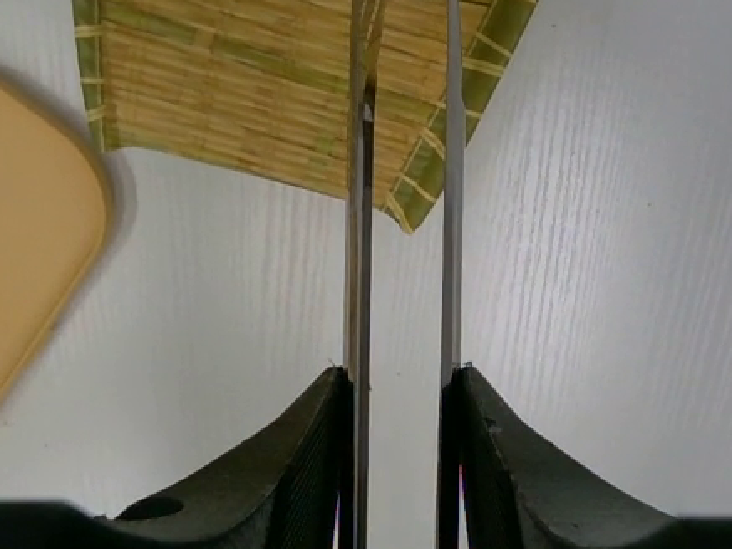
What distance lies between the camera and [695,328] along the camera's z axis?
282 mm

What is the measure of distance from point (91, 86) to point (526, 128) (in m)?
0.165

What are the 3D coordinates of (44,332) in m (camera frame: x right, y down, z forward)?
(-0.142, 0.026, 0.300)

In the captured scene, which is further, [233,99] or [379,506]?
[379,506]

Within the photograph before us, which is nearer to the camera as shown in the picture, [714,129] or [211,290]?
[714,129]

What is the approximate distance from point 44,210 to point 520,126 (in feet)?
0.659

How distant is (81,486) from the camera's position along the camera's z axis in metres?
0.338

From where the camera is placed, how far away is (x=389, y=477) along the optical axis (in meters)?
0.321

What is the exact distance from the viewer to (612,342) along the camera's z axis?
288mm

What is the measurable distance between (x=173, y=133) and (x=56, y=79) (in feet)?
0.207

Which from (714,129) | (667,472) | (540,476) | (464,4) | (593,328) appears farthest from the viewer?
(667,472)

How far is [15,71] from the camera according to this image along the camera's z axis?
0.274m

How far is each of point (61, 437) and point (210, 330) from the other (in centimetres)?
9.9

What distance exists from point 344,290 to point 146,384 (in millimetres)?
107

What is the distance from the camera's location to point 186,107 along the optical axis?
9.79 inches

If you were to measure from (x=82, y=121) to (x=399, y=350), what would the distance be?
16.5 cm

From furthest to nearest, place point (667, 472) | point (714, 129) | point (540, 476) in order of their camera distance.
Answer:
point (667, 472) > point (714, 129) > point (540, 476)

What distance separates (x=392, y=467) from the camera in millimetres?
319

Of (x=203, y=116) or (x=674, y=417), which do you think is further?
(x=674, y=417)

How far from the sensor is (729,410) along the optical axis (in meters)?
0.294

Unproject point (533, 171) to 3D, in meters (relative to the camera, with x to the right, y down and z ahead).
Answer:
(0.069, -0.042, 0.268)

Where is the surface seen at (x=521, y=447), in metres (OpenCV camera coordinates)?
(0.023, 0.026, 0.095)

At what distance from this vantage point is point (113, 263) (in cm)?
29.7
